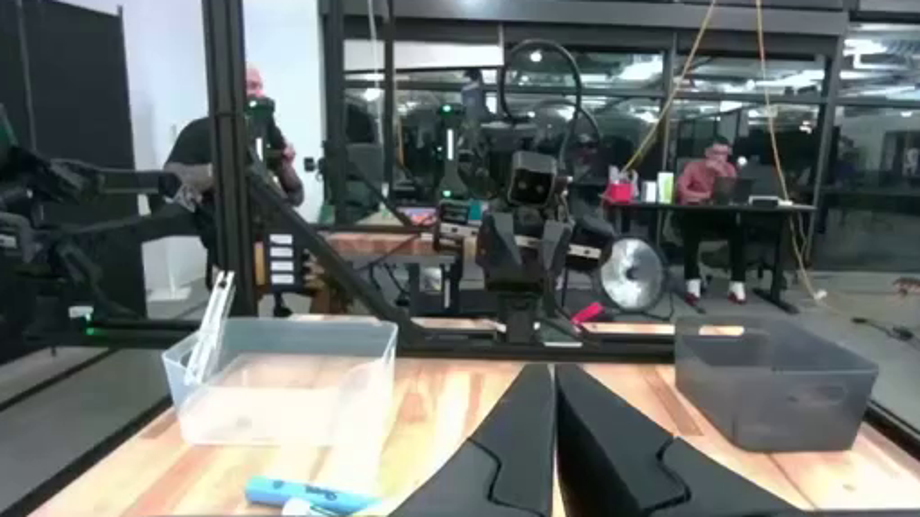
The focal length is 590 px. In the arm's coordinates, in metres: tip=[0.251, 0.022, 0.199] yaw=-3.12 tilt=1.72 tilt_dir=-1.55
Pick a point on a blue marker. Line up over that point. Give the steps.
Blue marker: at (269, 490)
Spot straight below the gripper: below the picture
Offset right in the picture: about -0.189 m
Offset up in the picture: about 0.290 m
Picture right, in the arm's axes = (cos(yaw), sin(yaw)) = (cos(-3.12), sin(-3.12)) = (-1.000, -0.022)
Picture up, in the arm's axes = (-sin(yaw), cos(yaw)) = (0.022, -1.000)
Move = offset right * picture right + offset up * picture up = -0.189 * (-1.000, -0.022) + 0.290 * (0.022, -1.000) = (0.195, -0.286) m
Target = tip + move = (0.251, 0.022) + (0.195, -0.286) = (0.446, -0.264) m
Length of the move = sqrt(0.195^2 + (-0.286)^2) = 0.346 m
Lined up already (within 0.02 m)? 0.346 >= 0.02, so no
